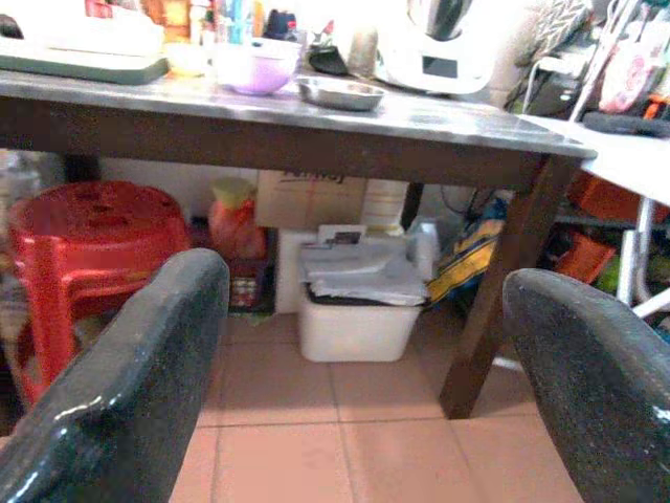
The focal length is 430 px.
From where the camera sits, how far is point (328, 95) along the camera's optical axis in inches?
25.65

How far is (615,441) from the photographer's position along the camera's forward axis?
2.58 inches

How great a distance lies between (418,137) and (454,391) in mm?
679

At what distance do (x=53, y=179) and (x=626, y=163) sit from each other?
4.102 ft

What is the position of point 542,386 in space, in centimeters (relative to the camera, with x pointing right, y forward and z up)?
(4.2, 8.6, -2.8)

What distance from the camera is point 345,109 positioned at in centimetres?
67.2

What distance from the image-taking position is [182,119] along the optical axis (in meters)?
0.59

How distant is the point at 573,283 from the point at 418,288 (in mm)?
1049

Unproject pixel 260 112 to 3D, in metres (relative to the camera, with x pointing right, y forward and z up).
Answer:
(-0.109, 0.593, 0.192)

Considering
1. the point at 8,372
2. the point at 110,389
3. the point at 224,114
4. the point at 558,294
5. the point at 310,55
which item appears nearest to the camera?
the point at 110,389

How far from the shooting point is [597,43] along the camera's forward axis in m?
1.02

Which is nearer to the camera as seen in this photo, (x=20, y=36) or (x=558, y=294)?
(x=558, y=294)

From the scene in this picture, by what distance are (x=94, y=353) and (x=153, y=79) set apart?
73.2 centimetres

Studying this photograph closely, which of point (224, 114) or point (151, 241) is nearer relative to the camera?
point (224, 114)

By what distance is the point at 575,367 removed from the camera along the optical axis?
0.248 ft

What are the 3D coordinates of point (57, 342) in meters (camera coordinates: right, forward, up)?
(-0.516, 0.772, -0.169)

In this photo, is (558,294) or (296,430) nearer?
(558,294)

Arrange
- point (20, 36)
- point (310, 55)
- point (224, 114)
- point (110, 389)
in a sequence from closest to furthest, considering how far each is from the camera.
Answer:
point (110, 389) → point (224, 114) → point (20, 36) → point (310, 55)

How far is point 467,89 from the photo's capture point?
3.284ft

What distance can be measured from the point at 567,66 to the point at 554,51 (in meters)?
0.08

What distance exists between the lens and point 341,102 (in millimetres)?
657

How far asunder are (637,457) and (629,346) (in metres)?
0.02

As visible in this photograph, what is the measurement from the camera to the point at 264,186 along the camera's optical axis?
1.15 meters
